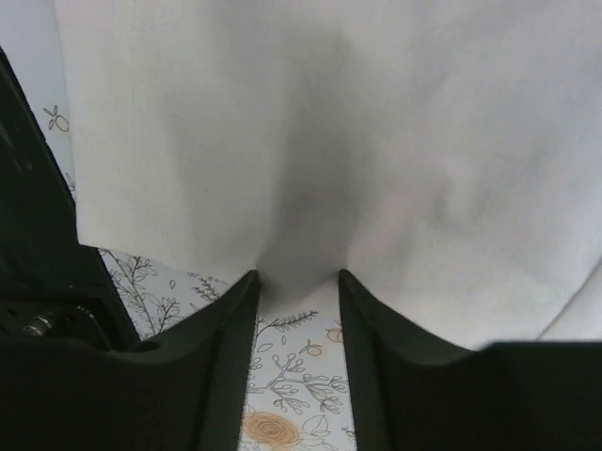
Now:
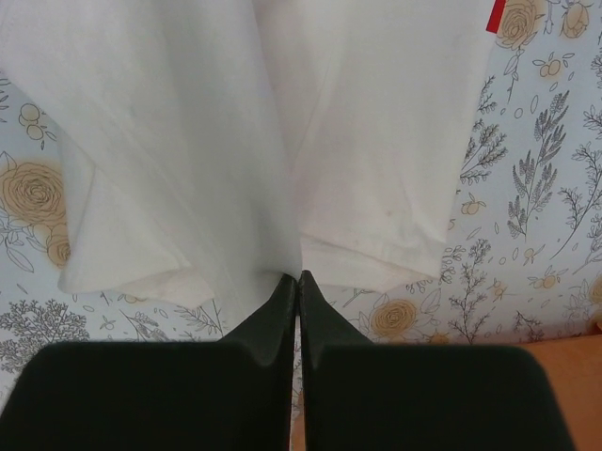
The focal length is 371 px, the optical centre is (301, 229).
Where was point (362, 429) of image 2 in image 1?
on the gripper
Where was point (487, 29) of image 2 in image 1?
out of view
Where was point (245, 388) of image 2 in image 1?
on the gripper
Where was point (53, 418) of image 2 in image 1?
on the gripper
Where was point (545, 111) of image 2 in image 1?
out of view
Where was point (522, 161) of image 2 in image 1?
out of view
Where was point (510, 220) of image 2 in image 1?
out of view
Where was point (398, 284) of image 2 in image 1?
out of view
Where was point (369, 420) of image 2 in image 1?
on the gripper
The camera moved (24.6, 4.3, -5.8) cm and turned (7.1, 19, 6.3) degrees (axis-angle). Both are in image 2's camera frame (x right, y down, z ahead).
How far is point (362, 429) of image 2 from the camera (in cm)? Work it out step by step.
Same point in image 1: it moves with the camera, so can't triangulate
Estimated depth ~ 2.9 cm
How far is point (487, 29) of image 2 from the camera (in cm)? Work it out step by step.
Same point in image 1: out of view, so can't triangulate
Estimated depth ~ 21.3 cm
